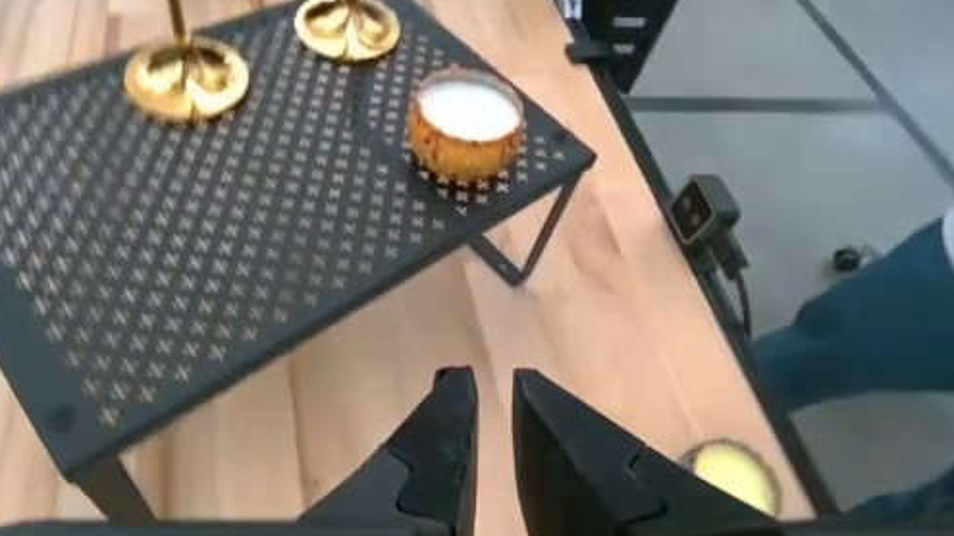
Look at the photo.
The candle stick holder near [347, 26] is the target; the vertical direction the white tealight needs to travel in the image is up.
Direction to move the gripper sideways, toward the candle stick holder near [347, 26]: left.
